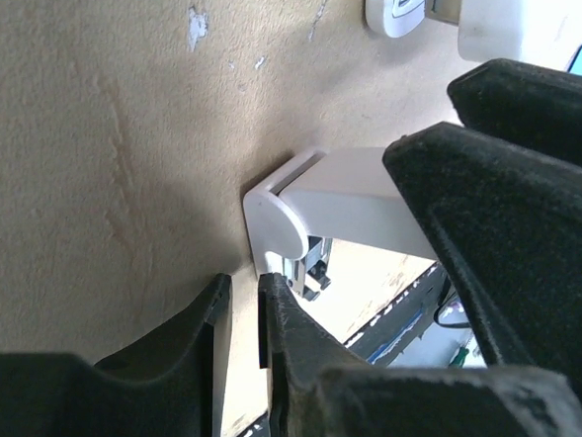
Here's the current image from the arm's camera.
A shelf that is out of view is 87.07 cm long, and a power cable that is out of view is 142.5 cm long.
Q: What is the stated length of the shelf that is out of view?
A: 87.07 cm
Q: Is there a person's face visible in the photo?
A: No, there is no person's face visible in the photo.
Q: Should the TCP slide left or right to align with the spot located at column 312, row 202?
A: Right.
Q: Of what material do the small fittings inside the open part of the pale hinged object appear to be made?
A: Shiny metal
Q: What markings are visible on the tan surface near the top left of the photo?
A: The surface bears a few small, irregular whitish marks.
